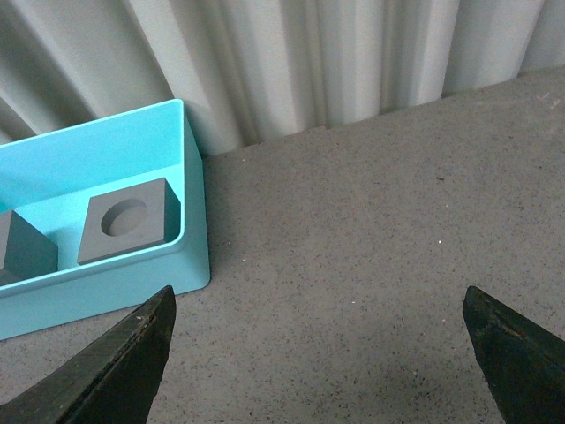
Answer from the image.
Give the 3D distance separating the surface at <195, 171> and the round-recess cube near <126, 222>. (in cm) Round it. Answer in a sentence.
distance from the surface at <195, 171> to the round-recess cube near <126, 222> is roughly 10cm
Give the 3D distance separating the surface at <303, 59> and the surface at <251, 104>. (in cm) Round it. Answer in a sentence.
distance from the surface at <303, 59> to the surface at <251, 104> is roughly 10cm
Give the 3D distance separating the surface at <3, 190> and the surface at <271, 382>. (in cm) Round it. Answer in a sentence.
distance from the surface at <3, 190> to the surface at <271, 382> is roughly 48cm
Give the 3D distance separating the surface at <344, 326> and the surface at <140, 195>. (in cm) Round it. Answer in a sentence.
distance from the surface at <344, 326> to the surface at <140, 195> is roughly 25cm
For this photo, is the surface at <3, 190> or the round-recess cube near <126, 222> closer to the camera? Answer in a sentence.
Between the surface at <3, 190> and the round-recess cube near <126, 222>, the one more in the foreground is the round-recess cube near <126, 222>.
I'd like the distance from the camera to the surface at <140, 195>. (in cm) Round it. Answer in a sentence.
From where the picture was taken, the surface at <140, 195> is about 38cm away.
